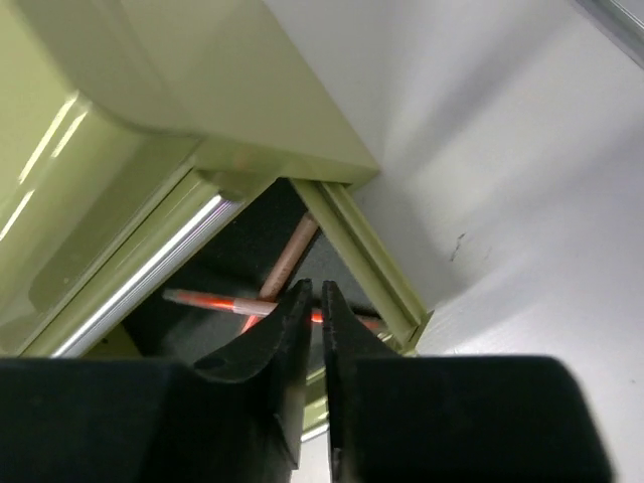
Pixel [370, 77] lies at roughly 23.9 centimetres from the camera.
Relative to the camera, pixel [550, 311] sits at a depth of 20.8 centimetres.
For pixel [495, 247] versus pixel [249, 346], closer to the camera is pixel [249, 346].
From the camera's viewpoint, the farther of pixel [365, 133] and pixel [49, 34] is pixel [365, 133].
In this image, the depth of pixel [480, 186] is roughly 21.8 centimetres.
